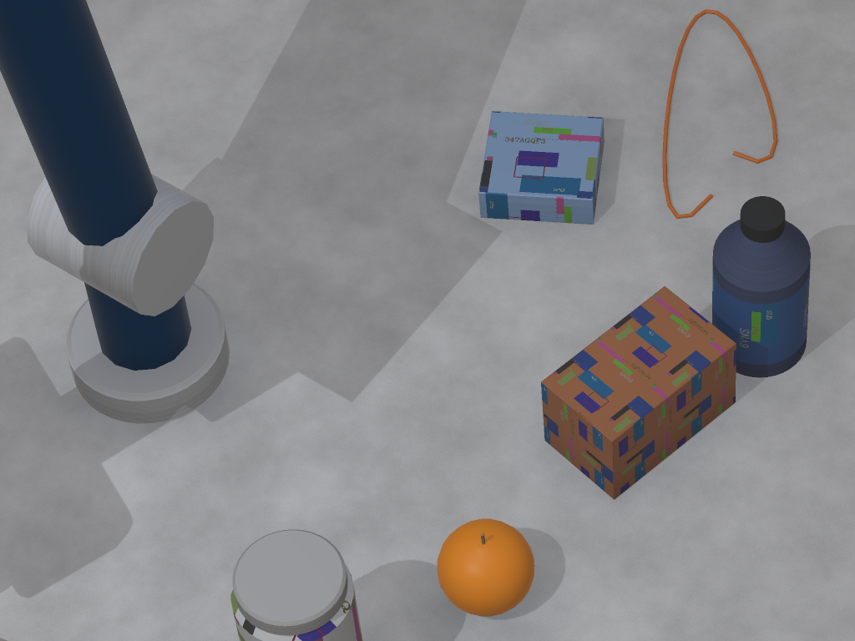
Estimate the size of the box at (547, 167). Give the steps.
Physical size ≈ 8.5 cm
Edges: (483, 163), (599, 171)
Apparent size = sqrt((599 - 483)^2 + (171 - 163)^2) = 116 px
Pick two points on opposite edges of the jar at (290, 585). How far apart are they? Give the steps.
Physical size ≈ 7.6 cm
Edges: (233, 585), (353, 585)
Apparent size = 353 - 233 = 120 px
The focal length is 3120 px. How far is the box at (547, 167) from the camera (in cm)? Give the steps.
Depth = focal length * physical size / apparent size = 3120 * 8.5 / 116 = 228.6 cm
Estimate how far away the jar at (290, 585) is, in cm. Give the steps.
Depth = focal length * physical size / apparent size = 3120 * 7.6 / 120 = 197.6 cm
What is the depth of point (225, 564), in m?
2.125
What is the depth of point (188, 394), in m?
2.185
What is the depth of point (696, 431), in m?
2.161
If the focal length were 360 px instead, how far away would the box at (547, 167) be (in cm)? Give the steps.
Depth = focal length * physical size / apparent size = 360 * 8.5 / 116 = 26.4 cm
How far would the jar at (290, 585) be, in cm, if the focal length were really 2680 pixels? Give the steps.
Depth = focal length * physical size / apparent size = 2680 * 7.6 / 120 = 169.7 cm
